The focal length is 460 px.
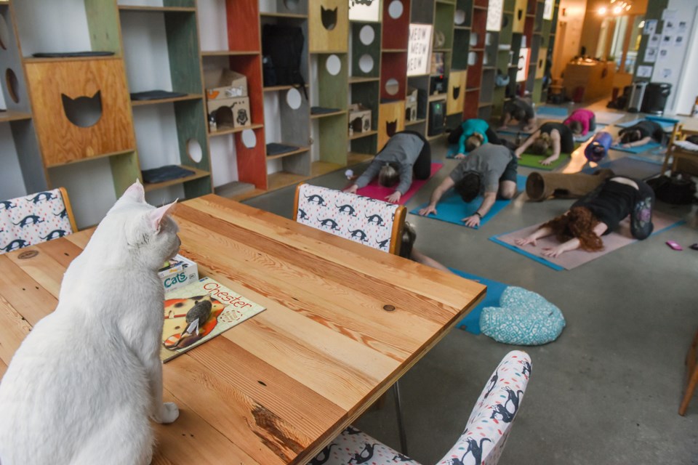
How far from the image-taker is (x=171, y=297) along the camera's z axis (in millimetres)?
1186

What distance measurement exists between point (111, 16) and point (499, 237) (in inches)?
116

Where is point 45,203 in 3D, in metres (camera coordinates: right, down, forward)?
(-1.10, -0.11, 1.68)

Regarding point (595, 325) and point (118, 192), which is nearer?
point (595, 325)

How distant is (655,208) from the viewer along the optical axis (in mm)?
4098

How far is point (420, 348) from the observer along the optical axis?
1.00 m

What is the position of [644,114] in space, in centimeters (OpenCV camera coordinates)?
(536, -214, 841)

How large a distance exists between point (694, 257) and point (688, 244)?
0.25 metres

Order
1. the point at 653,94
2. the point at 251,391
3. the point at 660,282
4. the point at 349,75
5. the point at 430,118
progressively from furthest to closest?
the point at 653,94, the point at 430,118, the point at 349,75, the point at 660,282, the point at 251,391

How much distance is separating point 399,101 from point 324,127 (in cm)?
100

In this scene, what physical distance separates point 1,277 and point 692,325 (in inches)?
117

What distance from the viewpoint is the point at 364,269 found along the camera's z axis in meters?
1.34

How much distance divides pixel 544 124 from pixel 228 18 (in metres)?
3.90

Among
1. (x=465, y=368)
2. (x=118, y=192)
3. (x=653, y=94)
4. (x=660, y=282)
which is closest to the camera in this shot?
(x=465, y=368)

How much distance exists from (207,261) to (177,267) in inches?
5.8

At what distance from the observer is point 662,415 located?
180 cm

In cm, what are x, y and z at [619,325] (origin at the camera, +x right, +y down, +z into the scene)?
(139, 48, 238)

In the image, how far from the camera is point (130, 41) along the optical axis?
3.26 meters

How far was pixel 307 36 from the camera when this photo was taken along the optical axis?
13.2 feet

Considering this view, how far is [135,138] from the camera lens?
313 centimetres

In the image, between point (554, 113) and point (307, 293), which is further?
point (554, 113)

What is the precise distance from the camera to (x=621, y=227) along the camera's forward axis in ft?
11.9

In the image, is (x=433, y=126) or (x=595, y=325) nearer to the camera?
(x=595, y=325)
